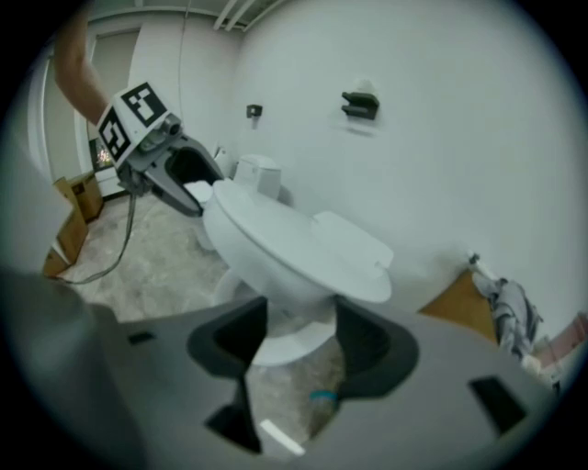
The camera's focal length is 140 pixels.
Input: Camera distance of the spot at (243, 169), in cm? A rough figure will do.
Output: 96 cm
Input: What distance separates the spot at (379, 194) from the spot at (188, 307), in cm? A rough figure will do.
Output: 121 cm
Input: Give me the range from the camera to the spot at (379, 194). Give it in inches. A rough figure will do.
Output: 25 in
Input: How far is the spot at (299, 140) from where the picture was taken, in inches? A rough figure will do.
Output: 35 in
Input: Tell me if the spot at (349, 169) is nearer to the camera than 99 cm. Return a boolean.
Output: True
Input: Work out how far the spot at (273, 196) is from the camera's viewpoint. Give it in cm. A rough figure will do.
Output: 98 cm
